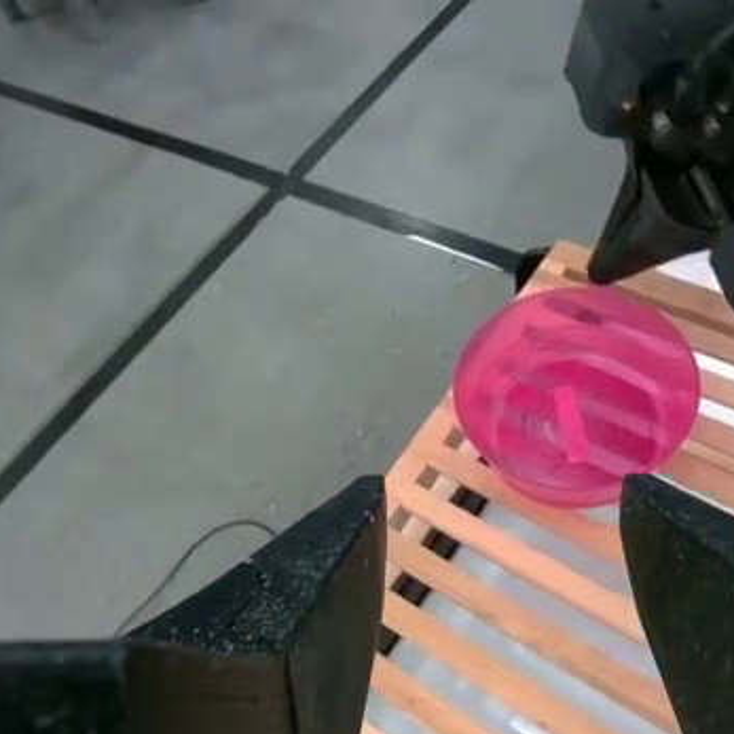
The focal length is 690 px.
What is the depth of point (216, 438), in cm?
164.8
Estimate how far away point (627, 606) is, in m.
0.315
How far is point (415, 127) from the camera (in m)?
2.134
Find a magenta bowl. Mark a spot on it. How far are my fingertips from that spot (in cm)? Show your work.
Where the fingertips would meet: at (505, 507), depth ~ 11.0 cm
Magenta bowl: at (582, 398), depth ~ 34.4 cm
Forward = object depth - fingertip depth = 34.4 - 11.0 = 23.4 cm
Right of the fingertips ~ 6.1 cm
Down from the fingertips ~ -1.3 cm
Straight-line distance = sqrt(forward**2 + right**2 + down**2) = sqrt(23.4**2 + 6.1**2 + (-1.3)**2) = 24.2 cm
